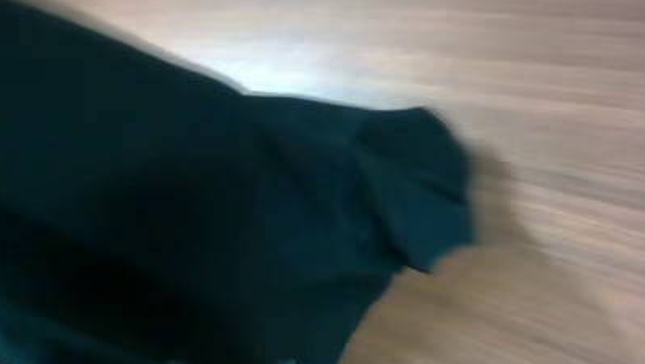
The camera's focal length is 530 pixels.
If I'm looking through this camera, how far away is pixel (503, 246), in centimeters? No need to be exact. The camera is 38 centimeters from pixel (503, 246).
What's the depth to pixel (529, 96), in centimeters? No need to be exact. 41 centimeters from the camera.
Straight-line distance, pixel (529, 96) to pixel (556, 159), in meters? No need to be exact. Roughly 0.05 meters in a straight line.
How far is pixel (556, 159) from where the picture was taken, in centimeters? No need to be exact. I'd say 39 centimeters.
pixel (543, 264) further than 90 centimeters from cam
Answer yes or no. No.
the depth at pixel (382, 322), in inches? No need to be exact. I'd estimate 16 inches.
